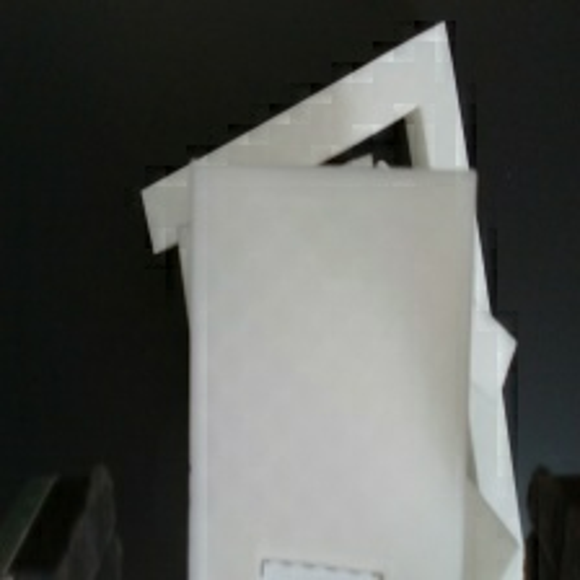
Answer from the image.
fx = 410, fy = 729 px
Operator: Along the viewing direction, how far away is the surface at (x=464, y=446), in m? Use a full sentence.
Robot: From the lens, the surface at (x=464, y=446) is about 0.085 m away.
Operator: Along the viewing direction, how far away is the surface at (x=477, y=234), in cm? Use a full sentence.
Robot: In this image, the depth of the surface at (x=477, y=234) is roughly 24.2 cm.
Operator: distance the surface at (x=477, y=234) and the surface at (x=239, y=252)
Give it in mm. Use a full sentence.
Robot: From the surface at (x=477, y=234) to the surface at (x=239, y=252) it is 197 mm.
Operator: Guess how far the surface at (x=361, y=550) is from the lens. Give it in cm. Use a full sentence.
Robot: Measured from the camera, the surface at (x=361, y=550) is 8.7 cm away.
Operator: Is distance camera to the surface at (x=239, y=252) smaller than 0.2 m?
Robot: yes
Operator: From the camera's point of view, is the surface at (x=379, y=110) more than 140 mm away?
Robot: yes
